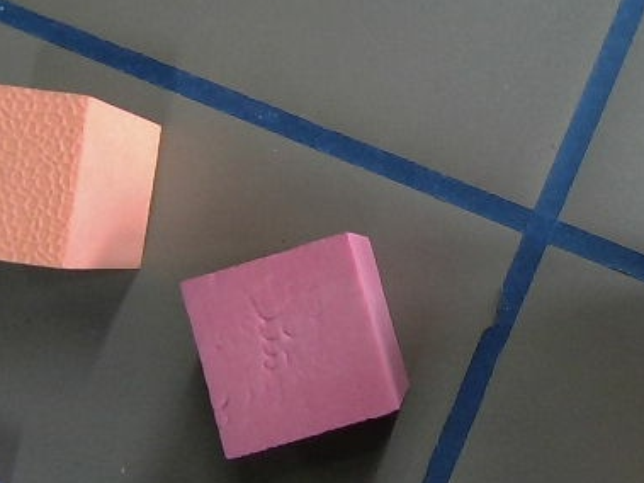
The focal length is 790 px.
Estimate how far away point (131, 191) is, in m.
0.310
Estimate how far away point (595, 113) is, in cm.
31.1
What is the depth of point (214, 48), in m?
0.327
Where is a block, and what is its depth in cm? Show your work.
Location: (294, 334)
Opposite edges: (271, 255), (321, 432)
Span in the image = √((321 − 271)² + (432 − 255)²) = 184 px
Actual span ≈ 6.1 cm
Depth = focal length × actual span / span in the image = 790 × 6.1 / 184 = 26.2 cm
